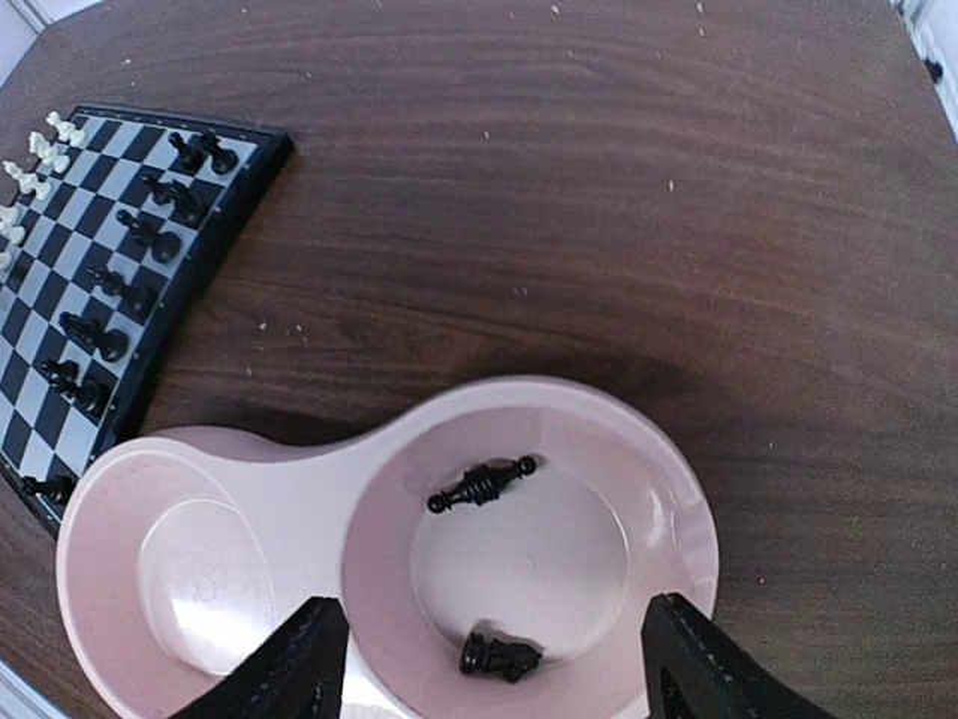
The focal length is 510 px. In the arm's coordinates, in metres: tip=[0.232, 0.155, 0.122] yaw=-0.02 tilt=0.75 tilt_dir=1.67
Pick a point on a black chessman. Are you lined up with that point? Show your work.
Black chessman: at (484, 483)
Spot straight below the gripper: (524, 573)
Error right in the image ≈ -0.015 m
Error up in the image ≈ 0.038 m
Image right, in the arm's axes = (cos(yaw), sin(yaw)) = (cos(-0.02), sin(-0.02)) = (1.000, -0.020)
Image up, in the arm's axes = (-sin(yaw), cos(yaw)) = (0.020, 1.000)
Move = error right · image right + error up · image up = -0.015 · (1.000, -0.020) + 0.038 · (0.020, 1.000) = (-0.014, 0.038) m
New position = tip + move = (0.232, 0.155) + (-0.014, 0.038) = (0.218, 0.193) m
Distance to move = √((-0.014)² + 0.038²) = 0.040 m
Lined up (within 0.02 m)? 0.040 ≥ 0.02, so no
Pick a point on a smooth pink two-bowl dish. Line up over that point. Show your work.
Smooth pink two-bowl dish: at (201, 532)
Spot straight below the gripper: (524, 573)
Error right in the image ≈ -0.154 m
Error up in the image ≈ 0.010 m
Image right, in the arm's axes = (cos(yaw), sin(yaw)) = (cos(-0.02), sin(-0.02)) = (1.000, -0.020)
Image up, in the arm's axes = (-sin(yaw), cos(yaw)) = (0.020, 1.000)
Move = error right · image right + error up · image up = -0.154 · (1.000, -0.020) + 0.010 · (0.020, 1.000) = (-0.154, 0.013) m
New position = tip + move = (0.232, 0.155) + (-0.154, 0.013) = (0.078, 0.168) m
Distance to move = √((-0.154)² + 0.013²) = 0.155 m
Lined up already (within 0.02 m)? 0.155 ≥ 0.02, so no
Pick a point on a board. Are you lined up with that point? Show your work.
Board: at (75, 232)
Spot straight below the gripper: (524, 573)
Error right in the image ≈ -0.302 m
Error up in the image ≈ 0.194 m
Image right, in the arm's axes = (cos(yaw), sin(yaw)) = (cos(-0.02), sin(-0.02)) = (1.000, -0.020)
Image up, in the arm's axes = (-sin(yaw), cos(yaw)) = (0.020, 1.000)
Move = error right · image right + error up · image up = -0.302 · (1.000, -0.020) + 0.194 · (0.020, 1.000) = (-0.298, 0.200) m
New position = tip + move = (0.232, 0.155) + (-0.298, 0.200) = (-0.066, 0.355) m
Distance to move = √((-0.298)² + 0.200²) = 0.359 m
Lined up (within 0.02 m)? 0.359 ≥ 0.02, so no
